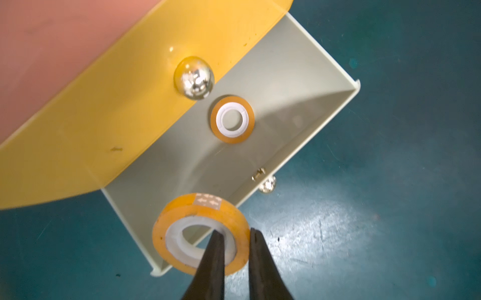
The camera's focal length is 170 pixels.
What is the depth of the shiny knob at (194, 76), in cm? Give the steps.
True span ≈ 2.1 cm
Edges: (184, 95), (204, 61)
Span in pixels = √((204 − 184)² + (95 − 61)²) = 39 px
Distance from the camera = focal length × true span / span in pixels = 170 × 2.1 / 39 = 9.2 cm
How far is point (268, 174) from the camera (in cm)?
14.8
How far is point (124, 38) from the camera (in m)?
0.06
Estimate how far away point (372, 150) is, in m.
0.22
